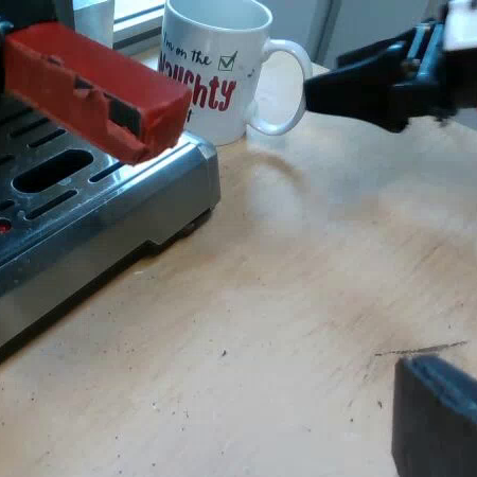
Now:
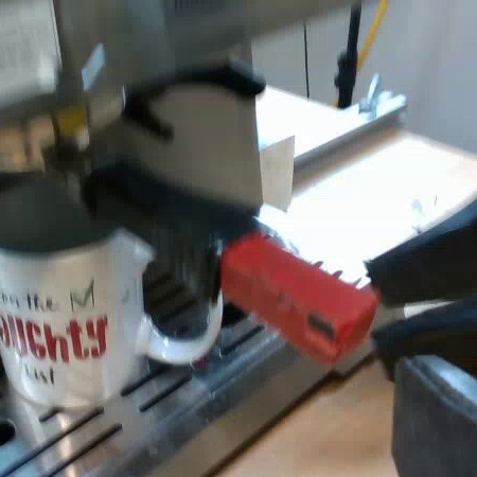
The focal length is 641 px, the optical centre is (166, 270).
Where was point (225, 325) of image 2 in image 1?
[32, 192]
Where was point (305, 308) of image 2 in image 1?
[107, 95]
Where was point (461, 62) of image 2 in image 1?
out of view
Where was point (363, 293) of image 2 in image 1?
[174, 83]
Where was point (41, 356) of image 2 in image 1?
out of view
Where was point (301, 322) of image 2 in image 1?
[102, 111]
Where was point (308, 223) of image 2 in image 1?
hidden
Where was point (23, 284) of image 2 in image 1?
out of view
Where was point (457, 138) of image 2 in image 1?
hidden
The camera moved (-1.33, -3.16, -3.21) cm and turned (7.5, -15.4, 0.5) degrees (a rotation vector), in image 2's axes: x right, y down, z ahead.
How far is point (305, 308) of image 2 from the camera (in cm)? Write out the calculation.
Match in image 1: (107, 95)
Lens distortion: small
Without the rotation = (107, 95) rotated by (-7.5, 15.4, -0.5) degrees = (279, 181)
Parallax in y = 181 - 308 = -127 px
Pixels from centre = 181 - 270 = -89 px
Depth = (focal length × move down - pixels from centre × move ahead) / parallax = (641 × (-3.16) - (-89) × (-3.21)) / (-127) = (-2025.56 - 285.69) / (-127) = -2311.25 / (-127) = 18.2 cm
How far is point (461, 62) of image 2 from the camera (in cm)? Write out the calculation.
Match in image 1: out of view, so can't triangulate
Depth by eye ≈ 118.6 cm
